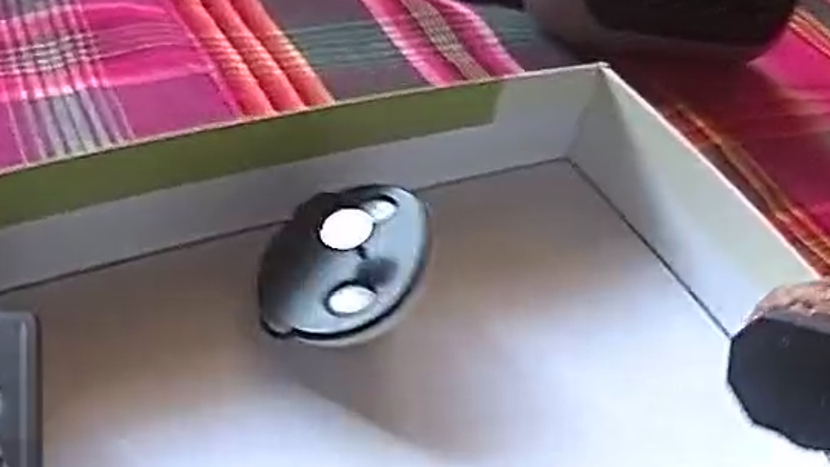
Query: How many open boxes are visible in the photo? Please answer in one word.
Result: One
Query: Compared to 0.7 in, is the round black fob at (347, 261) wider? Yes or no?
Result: Yes.
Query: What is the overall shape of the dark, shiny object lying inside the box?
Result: It has a rounded, oval shape.
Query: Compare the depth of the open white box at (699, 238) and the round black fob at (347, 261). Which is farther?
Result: open white box
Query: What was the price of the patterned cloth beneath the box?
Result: The price of the cloth cannot be determined from the photo.
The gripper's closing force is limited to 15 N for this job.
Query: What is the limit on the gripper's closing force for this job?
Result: 15 N
